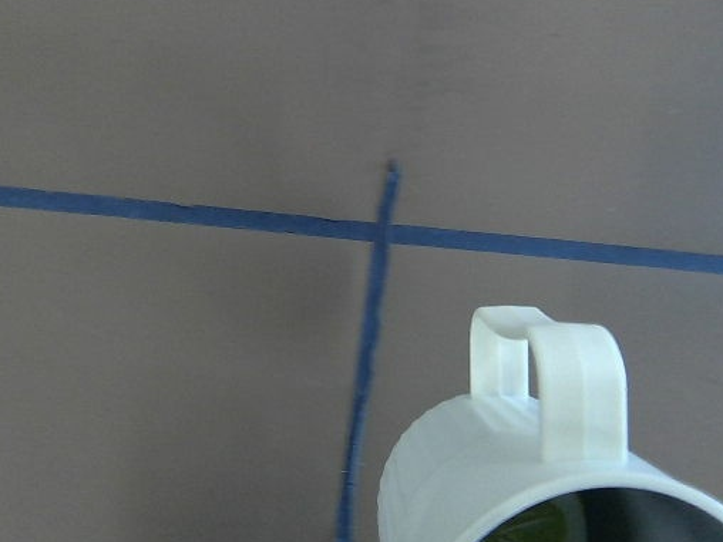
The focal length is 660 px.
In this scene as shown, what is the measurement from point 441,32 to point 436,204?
86mm

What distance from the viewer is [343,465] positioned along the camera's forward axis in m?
0.34

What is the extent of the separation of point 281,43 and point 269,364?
159mm

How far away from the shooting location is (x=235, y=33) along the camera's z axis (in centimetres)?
32.2

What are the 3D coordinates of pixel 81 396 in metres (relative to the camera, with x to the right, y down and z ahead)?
(-0.136, 0.061, 0.322)

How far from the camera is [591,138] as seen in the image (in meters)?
0.34

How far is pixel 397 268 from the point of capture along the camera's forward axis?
0.34 metres

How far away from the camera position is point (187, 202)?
12.73 inches

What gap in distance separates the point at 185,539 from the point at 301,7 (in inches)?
10.63

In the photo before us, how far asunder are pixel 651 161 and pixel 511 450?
0.24 meters

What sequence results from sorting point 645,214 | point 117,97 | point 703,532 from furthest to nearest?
point 645,214, point 117,97, point 703,532

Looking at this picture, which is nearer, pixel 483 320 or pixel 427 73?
pixel 483 320

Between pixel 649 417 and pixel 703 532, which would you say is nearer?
pixel 703 532

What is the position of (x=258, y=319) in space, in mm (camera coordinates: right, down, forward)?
(-51, 24, 329)

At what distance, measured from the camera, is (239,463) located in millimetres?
331

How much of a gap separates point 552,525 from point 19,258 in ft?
0.87

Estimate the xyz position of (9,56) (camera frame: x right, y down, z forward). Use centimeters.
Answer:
(-16.8, -10.2, 31.2)

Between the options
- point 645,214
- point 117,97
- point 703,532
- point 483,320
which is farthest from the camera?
point 645,214

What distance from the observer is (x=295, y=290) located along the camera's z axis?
0.33 m

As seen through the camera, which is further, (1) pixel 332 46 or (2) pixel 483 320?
(1) pixel 332 46

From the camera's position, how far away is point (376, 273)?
33.3 cm

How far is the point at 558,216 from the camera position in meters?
0.34

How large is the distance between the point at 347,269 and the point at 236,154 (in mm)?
79
